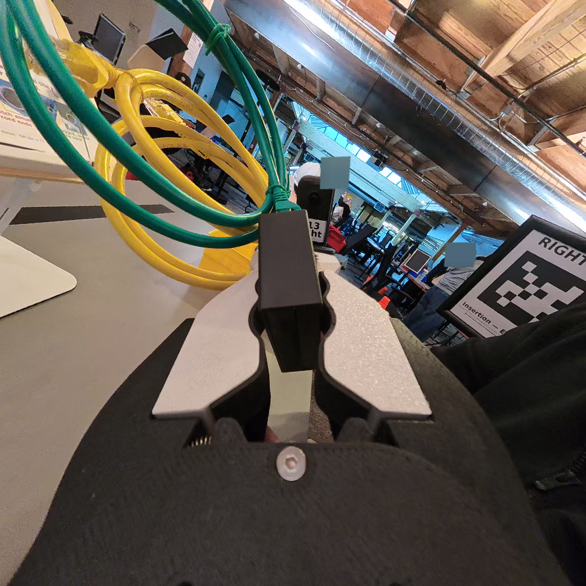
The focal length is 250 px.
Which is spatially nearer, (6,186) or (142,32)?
(6,186)

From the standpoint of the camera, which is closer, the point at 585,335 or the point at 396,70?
the point at 585,335

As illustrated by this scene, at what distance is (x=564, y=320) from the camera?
1.055 feet

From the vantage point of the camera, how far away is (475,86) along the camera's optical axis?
10.462ft

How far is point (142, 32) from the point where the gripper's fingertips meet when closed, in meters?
7.42

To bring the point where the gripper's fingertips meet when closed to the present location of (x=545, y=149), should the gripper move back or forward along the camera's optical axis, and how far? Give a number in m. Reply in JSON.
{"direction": "forward", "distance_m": 3.345}

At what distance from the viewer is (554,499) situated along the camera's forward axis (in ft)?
0.70

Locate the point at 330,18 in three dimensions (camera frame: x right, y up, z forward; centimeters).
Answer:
(46.0, 334.9, 300.3)

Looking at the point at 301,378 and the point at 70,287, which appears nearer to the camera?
the point at 70,287

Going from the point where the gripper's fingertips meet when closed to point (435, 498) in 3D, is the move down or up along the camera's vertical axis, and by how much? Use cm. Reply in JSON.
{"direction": "down", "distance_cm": 4.7}

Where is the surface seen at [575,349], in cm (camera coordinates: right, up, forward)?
(33.0, -6.6, 28.7)

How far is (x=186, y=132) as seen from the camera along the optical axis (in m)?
0.17

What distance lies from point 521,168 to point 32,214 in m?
4.88

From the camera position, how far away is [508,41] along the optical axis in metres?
2.67

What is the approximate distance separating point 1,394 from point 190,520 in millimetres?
316

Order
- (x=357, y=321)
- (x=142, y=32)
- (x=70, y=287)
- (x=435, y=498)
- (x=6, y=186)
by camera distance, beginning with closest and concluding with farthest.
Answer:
(x=435, y=498), (x=357, y=321), (x=70, y=287), (x=6, y=186), (x=142, y=32)

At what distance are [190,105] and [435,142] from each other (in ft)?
15.62

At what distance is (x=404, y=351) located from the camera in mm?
79

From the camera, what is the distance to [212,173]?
15.103ft

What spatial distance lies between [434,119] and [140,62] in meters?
3.69

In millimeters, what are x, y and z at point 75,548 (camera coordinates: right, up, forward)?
(-35, -41, 39)

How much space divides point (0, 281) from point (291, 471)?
0.45 metres

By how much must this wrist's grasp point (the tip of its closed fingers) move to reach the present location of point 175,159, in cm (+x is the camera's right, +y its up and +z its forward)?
(-179.3, 203.0, 362.3)

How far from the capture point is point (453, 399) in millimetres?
64

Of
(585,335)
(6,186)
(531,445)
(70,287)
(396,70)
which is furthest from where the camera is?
(396,70)

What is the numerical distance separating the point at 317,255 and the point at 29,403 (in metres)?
0.31

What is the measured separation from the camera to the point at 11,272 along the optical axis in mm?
323
